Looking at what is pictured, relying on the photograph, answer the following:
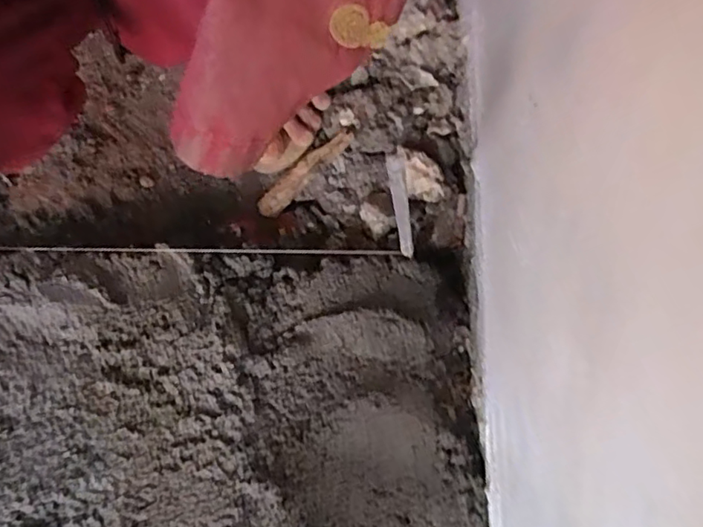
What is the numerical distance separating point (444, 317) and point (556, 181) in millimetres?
226

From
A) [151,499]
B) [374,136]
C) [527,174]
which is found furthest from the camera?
[374,136]

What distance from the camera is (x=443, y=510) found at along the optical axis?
49.3 centimetres

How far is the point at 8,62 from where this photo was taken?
295mm

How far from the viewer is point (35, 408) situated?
48.2 cm

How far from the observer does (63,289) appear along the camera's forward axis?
1.614ft

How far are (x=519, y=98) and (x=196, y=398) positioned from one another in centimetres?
34.4

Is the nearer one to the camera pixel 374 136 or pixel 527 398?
pixel 527 398

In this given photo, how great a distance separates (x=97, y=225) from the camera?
567mm

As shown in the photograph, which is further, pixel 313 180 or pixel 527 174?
pixel 313 180

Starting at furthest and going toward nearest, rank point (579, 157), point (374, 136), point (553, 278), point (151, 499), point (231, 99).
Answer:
point (374, 136)
point (151, 499)
point (553, 278)
point (579, 157)
point (231, 99)

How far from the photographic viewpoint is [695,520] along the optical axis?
0.221 meters

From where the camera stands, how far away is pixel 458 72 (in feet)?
1.924

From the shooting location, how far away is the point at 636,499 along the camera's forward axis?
26.0 centimetres

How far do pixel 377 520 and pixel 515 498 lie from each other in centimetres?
12.9

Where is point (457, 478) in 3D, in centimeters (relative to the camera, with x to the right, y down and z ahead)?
(8.5, 17.5, 49.7)

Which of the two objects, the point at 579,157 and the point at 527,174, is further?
the point at 527,174

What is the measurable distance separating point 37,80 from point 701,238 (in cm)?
33.0

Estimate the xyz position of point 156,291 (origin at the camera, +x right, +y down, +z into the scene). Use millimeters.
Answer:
(-172, 25, 511)

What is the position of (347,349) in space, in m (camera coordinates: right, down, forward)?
(-0.004, 0.074, 0.515)

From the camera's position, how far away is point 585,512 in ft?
1.008

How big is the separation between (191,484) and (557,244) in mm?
343

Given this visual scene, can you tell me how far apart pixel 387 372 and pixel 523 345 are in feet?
0.494
